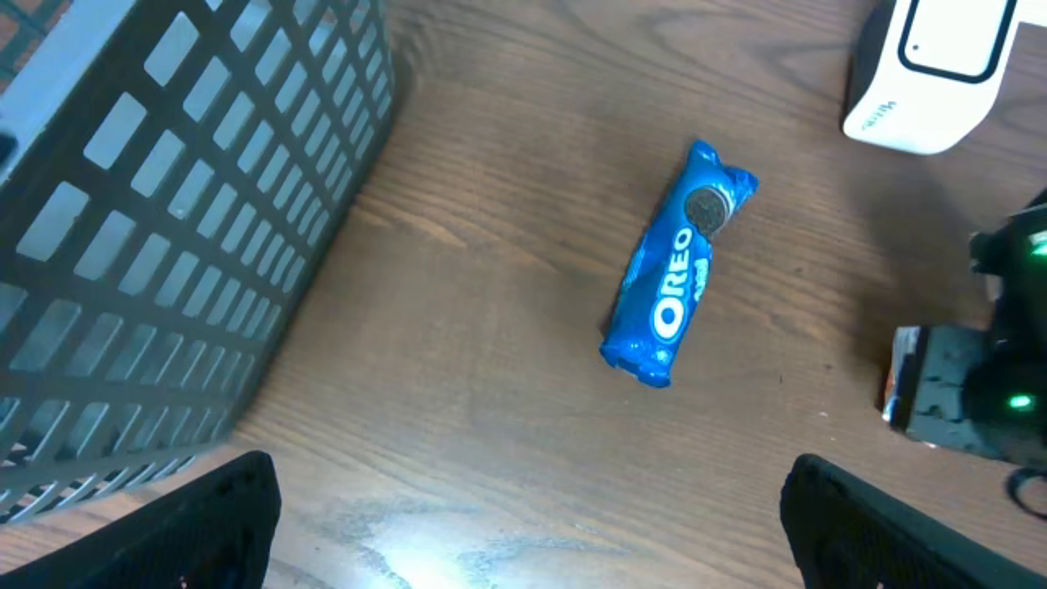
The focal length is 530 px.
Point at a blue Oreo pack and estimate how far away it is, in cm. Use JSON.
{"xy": [663, 285], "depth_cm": 38.4}
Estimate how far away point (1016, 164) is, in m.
0.444
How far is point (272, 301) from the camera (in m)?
0.351
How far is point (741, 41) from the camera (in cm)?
47.8
